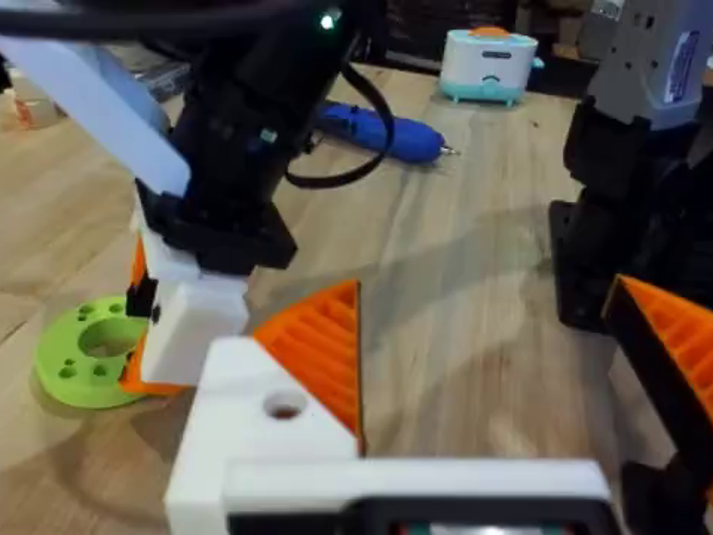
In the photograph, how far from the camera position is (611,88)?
0.406 metres

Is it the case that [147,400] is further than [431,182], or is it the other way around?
[431,182]

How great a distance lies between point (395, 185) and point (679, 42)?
0.978ft

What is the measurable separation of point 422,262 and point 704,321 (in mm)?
308

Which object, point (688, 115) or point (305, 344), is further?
point (688, 115)

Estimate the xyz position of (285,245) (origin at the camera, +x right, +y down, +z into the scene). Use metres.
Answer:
(-0.033, -0.010, 0.254)

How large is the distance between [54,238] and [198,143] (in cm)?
29.2

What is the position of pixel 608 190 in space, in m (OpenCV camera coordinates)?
(0.199, -0.060, 0.428)

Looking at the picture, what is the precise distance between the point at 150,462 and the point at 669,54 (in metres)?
0.417

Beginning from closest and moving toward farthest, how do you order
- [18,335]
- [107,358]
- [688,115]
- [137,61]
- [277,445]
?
1. [277,445]
2. [107,358]
3. [18,335]
4. [688,115]
5. [137,61]

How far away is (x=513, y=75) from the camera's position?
80.4 centimetres

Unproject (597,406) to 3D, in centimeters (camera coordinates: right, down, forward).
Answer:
(16.5, 9.5, 36.8)

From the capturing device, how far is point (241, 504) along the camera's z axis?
102 millimetres

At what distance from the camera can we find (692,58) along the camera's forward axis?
37.2 centimetres

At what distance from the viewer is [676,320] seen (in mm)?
185

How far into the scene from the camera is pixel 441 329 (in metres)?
0.416

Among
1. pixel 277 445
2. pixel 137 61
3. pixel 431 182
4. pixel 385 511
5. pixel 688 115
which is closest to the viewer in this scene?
pixel 385 511

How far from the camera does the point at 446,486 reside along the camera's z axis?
100 millimetres

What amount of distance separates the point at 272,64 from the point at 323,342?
121 millimetres

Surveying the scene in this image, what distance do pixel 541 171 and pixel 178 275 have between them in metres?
0.528

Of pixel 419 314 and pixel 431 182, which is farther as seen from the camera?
pixel 431 182

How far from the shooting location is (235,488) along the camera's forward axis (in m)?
0.103

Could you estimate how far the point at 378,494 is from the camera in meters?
0.099
